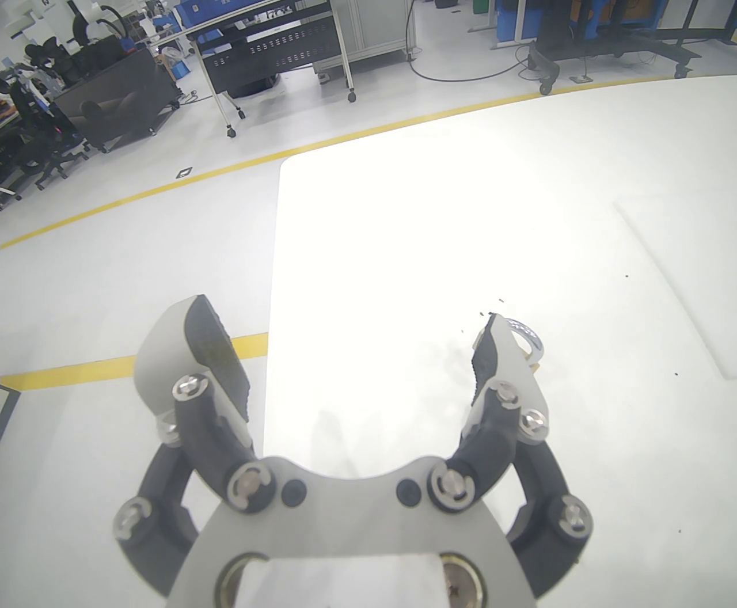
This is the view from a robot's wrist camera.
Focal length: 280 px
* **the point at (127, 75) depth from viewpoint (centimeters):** 261
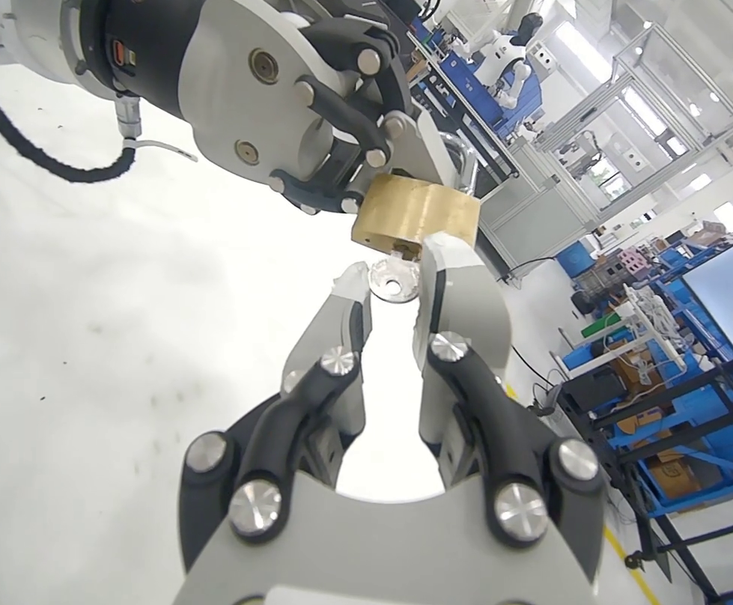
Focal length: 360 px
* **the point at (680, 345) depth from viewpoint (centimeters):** 234
